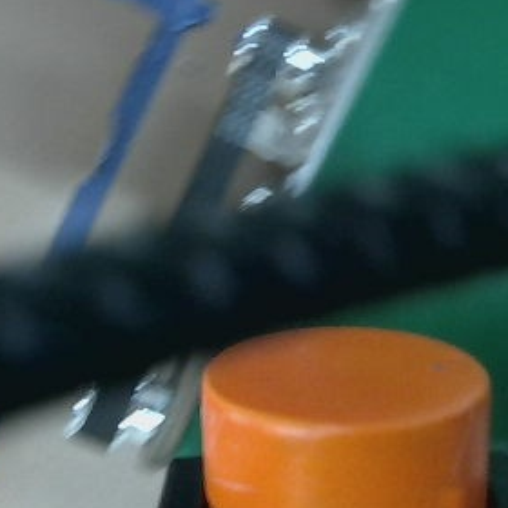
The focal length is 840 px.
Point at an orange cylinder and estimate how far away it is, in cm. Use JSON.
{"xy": [345, 434], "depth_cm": 11.3}
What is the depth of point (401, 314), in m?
0.218
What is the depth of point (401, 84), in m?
0.211
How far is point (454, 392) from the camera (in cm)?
12.3
